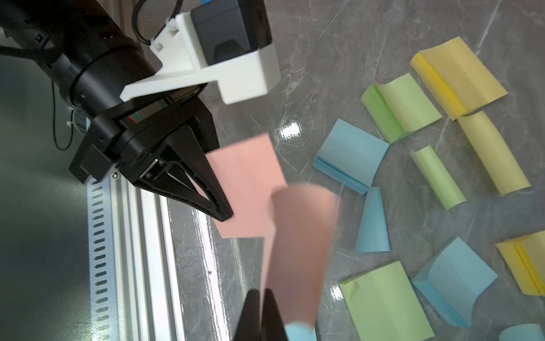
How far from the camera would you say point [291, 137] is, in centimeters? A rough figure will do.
36 centimeters

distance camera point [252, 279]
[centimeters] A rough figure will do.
31 centimeters

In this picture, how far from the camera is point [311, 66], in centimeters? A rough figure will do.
39 centimeters

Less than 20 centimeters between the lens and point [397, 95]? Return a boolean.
false

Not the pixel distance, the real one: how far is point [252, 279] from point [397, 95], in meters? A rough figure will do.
0.31 meters

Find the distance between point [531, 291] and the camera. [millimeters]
273 millimeters

